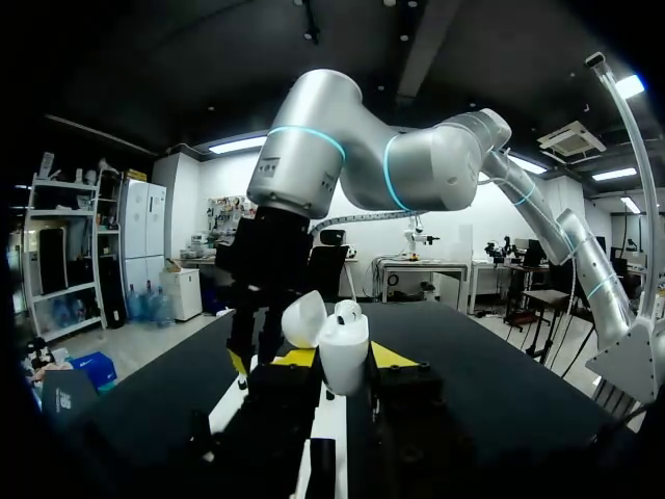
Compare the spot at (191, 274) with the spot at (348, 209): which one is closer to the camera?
spot at (191, 274)
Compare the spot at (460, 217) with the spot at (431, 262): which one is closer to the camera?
spot at (431, 262)
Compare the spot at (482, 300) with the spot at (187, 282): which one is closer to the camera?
spot at (187, 282)
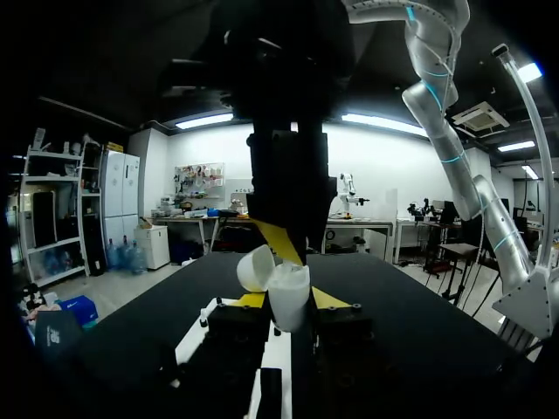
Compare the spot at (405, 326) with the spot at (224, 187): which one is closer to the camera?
spot at (405, 326)
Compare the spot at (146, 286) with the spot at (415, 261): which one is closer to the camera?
spot at (146, 286)
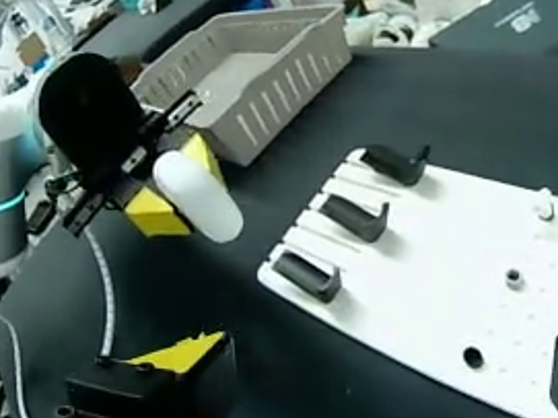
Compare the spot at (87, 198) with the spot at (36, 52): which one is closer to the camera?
spot at (87, 198)
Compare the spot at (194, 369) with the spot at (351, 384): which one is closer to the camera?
spot at (194, 369)
